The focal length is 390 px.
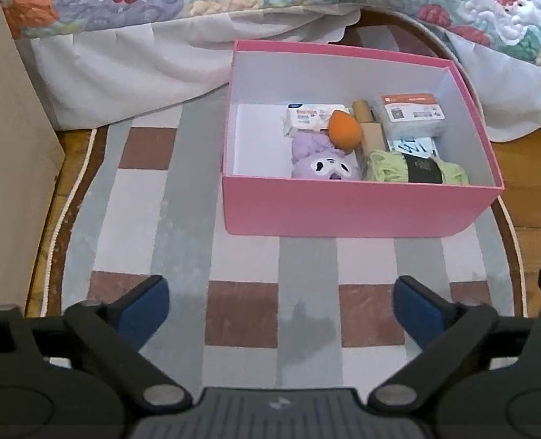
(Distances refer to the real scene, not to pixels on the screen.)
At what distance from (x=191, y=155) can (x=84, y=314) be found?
39.5cm

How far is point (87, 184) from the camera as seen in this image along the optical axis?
43.1 centimetres

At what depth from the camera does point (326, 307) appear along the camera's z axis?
0.391m

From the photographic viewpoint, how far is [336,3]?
417 mm

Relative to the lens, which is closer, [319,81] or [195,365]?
[195,365]

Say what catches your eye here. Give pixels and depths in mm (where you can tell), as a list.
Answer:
- rug [168, 242]: 411 mm
- purple plush toy [326, 163]
- small wooden roller [365, 122]
- pink box [357, 206]: 367 mm

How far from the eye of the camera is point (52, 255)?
380 millimetres

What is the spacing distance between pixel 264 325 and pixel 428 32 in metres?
0.411

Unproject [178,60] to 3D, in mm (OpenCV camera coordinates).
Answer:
(-116, -196, 454)

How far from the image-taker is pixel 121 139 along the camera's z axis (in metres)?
0.467

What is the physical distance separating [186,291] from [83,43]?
292 millimetres

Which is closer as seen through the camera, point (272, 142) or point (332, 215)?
point (332, 215)

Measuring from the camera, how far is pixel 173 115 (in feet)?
1.620

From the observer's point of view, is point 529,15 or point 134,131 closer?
point 529,15

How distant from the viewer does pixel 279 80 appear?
47.1 centimetres

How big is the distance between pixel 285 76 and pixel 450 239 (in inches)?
10.98

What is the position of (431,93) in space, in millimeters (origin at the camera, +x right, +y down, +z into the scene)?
(213, -164, 471)

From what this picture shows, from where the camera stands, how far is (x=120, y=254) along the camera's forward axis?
394 mm
